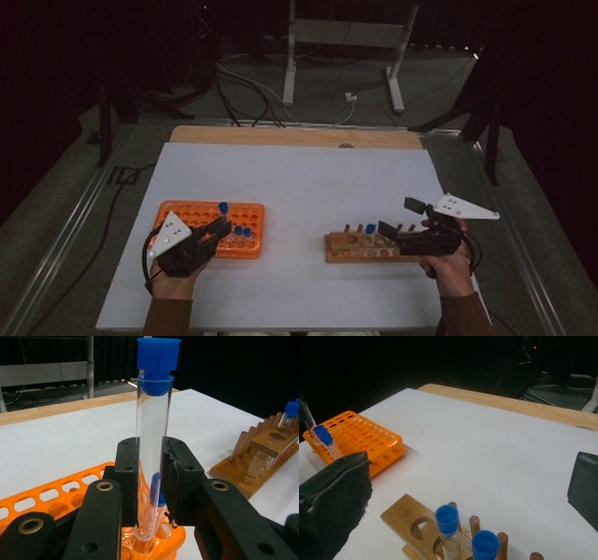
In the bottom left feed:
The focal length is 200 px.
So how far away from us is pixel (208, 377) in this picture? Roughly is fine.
About 125 cm
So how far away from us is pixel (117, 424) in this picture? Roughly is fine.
About 43 cm
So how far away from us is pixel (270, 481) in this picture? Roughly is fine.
About 35 cm
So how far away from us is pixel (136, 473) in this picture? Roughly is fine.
About 8 cm
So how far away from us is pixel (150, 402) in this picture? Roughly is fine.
About 7 cm
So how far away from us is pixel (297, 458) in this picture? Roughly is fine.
About 43 cm
